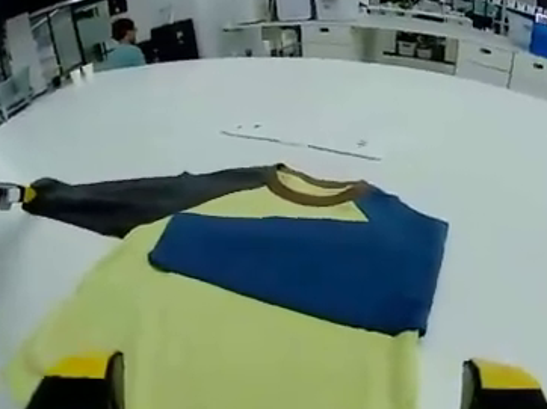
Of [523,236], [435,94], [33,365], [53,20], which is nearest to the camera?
[33,365]

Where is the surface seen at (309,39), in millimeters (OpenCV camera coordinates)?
(252, -1224, 2122)

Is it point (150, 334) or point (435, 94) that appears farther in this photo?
point (435, 94)

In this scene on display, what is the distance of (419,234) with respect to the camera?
12.43 inches

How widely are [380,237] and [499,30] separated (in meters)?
5.753

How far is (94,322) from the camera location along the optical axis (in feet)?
0.894

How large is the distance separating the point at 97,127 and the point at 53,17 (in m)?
6.183

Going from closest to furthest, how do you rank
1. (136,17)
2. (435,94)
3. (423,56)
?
(435,94)
(136,17)
(423,56)

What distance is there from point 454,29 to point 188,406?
2.803 metres

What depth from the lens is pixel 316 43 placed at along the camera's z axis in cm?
211.2

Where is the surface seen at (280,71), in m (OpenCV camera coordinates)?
(0.018, -0.409, 0.917)

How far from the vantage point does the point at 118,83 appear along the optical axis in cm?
116.9

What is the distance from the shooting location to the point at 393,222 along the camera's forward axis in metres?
0.338

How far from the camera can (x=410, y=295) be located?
0.259m

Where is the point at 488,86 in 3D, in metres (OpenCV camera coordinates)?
(0.636, -0.358, 0.742)

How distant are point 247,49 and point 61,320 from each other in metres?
2.953

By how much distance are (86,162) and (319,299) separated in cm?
56.0

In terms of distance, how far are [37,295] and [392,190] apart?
479mm

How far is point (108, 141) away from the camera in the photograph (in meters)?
0.653

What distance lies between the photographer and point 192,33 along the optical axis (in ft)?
7.680

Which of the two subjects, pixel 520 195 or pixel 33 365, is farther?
pixel 520 195

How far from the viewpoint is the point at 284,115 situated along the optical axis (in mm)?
623

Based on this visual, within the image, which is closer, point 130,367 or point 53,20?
point 130,367
